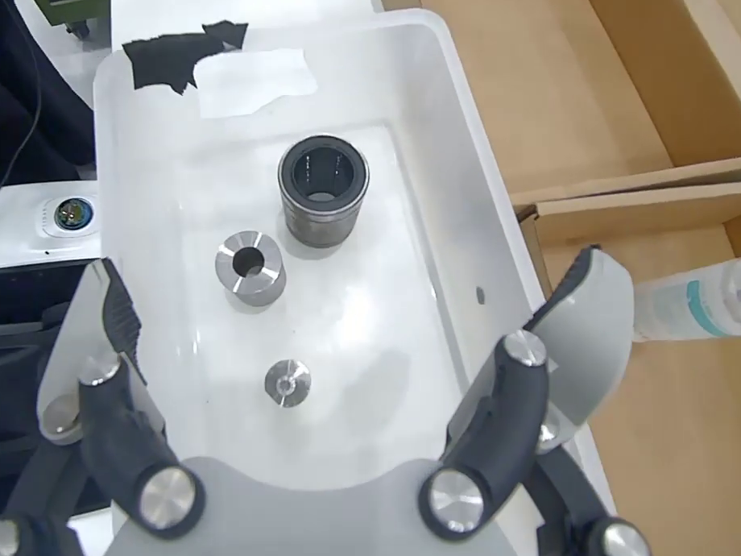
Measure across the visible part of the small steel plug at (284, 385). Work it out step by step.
Physical size ≈ 2.8 cm
Edges: (271, 397), (306, 367)
Apparent size = √((306 − 271)² + (397 − 367)²) = 46 px
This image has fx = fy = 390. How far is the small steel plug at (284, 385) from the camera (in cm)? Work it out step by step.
Distance = focal length × physical size / apparent size = 390 × 2.8 / 46 = 23.7 cm
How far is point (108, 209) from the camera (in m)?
0.182
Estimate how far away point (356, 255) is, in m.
0.272
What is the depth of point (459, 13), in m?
0.334
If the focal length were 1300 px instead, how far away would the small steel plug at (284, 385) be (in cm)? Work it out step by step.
Distance = focal length × physical size / apparent size = 1300 × 2.8 / 46 = 79.1 cm
